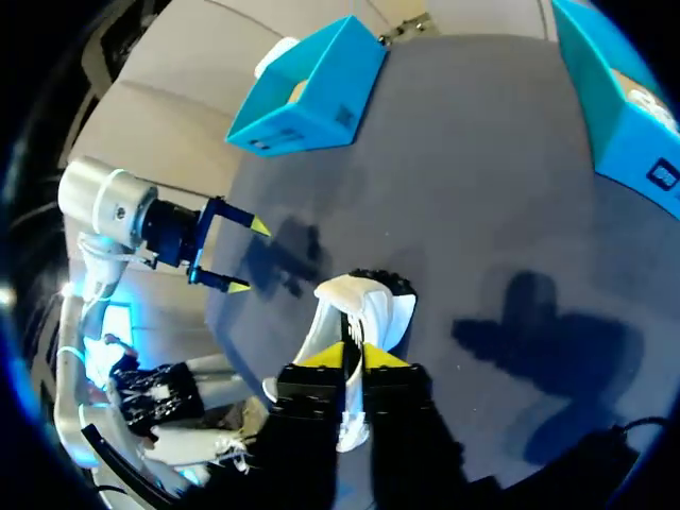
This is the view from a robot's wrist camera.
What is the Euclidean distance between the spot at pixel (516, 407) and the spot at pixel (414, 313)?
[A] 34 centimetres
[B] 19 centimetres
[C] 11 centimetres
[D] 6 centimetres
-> B
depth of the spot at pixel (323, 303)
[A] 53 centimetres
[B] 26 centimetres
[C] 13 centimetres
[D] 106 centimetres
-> B
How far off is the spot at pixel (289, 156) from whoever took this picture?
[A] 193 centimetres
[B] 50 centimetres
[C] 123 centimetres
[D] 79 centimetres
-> B
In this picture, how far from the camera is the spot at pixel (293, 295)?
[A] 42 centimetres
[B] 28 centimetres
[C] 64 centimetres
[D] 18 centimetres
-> A
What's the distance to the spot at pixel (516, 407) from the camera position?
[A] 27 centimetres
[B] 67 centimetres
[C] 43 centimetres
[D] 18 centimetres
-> D
